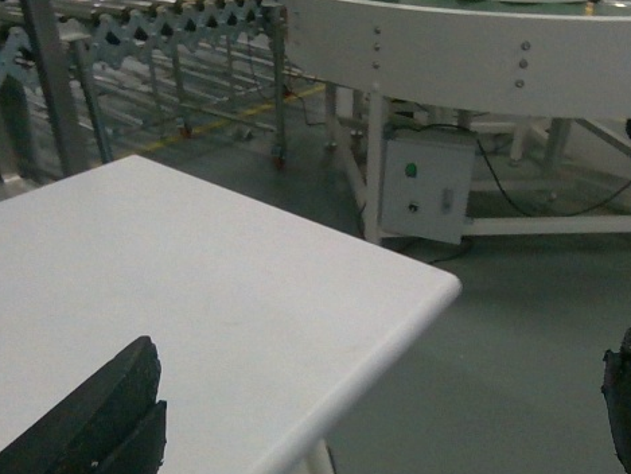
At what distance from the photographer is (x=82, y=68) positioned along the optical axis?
1752mm

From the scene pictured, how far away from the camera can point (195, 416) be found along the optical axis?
1.189 ft

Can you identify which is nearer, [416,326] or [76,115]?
[416,326]

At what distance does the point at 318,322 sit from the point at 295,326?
1.9cm

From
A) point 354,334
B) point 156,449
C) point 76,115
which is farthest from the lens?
point 76,115

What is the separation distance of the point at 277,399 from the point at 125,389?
301 millimetres

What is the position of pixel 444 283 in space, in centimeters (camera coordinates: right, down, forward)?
(11.6, 4.2, 48.2)

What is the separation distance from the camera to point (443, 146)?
162.0cm

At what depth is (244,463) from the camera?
33.1 cm

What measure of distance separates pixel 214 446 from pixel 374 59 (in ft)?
4.569

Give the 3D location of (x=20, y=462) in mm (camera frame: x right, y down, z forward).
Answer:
(-37, 29, 71)

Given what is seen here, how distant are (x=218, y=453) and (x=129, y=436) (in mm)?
272

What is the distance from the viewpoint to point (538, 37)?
52.50 inches

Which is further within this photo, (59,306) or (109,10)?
(109,10)

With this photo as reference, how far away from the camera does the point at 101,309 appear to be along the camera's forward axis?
472 millimetres

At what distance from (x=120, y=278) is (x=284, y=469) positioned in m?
0.259

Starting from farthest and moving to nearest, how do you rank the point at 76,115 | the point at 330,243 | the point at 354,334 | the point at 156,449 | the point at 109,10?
the point at 109,10
the point at 76,115
the point at 330,243
the point at 354,334
the point at 156,449

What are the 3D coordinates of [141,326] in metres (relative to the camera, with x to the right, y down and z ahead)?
(-0.140, 0.073, 0.448)

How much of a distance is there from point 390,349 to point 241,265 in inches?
6.76

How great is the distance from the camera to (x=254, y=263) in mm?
519

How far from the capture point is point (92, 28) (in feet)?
5.868

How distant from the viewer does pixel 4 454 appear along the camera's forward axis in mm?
73

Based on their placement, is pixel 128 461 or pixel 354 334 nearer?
pixel 128 461
